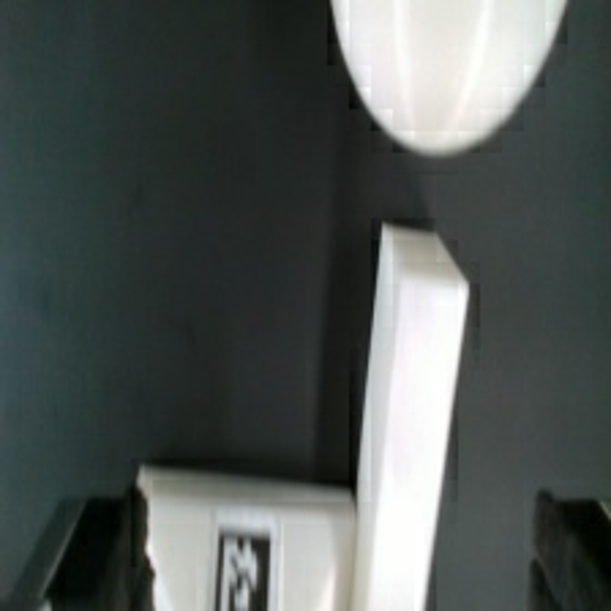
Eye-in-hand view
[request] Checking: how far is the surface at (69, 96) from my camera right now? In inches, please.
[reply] 5.6
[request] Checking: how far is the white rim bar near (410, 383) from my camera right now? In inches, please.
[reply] 5.4
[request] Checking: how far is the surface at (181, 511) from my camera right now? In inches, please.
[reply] 6.4
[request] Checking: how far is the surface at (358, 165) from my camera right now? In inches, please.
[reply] 6.0
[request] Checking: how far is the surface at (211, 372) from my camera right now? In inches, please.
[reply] 6.5
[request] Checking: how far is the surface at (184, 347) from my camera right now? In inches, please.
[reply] 6.4
